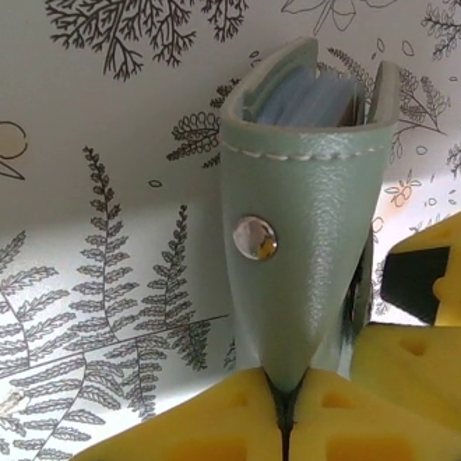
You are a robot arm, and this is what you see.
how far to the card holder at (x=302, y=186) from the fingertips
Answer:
The gap is 4.3 centimetres.
